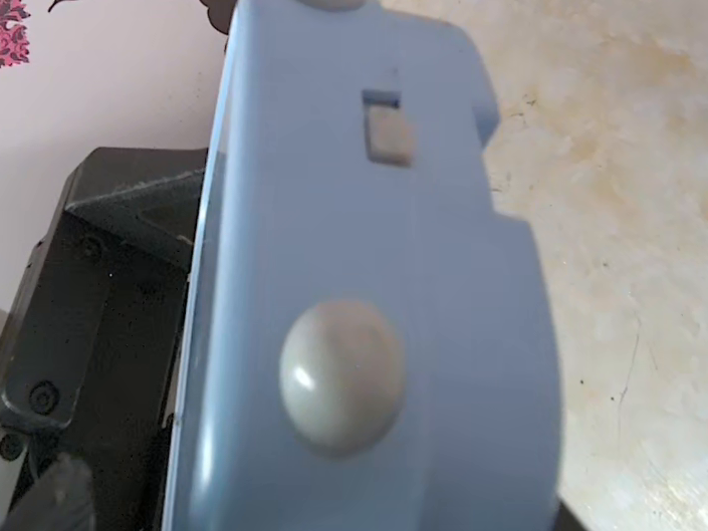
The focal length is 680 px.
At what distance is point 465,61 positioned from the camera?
3.47 inches

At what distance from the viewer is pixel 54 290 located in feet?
0.59

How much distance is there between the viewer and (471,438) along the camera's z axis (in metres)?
0.07

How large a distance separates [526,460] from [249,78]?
0.05 meters

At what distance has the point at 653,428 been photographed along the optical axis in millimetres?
366

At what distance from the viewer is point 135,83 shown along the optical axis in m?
0.64

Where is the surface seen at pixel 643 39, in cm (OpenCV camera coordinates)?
(15.8, -11.7, 37.2)

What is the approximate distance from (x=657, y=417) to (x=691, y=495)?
1.27 inches

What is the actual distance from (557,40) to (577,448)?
8.52 inches

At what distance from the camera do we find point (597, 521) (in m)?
0.39

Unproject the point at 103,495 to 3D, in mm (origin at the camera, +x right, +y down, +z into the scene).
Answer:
(-63, 52, 177)

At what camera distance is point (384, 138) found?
0.08 m

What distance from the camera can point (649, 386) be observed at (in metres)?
0.37

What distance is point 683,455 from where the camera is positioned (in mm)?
356

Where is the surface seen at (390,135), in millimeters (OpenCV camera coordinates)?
(4, -15, 79)

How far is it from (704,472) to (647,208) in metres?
0.12
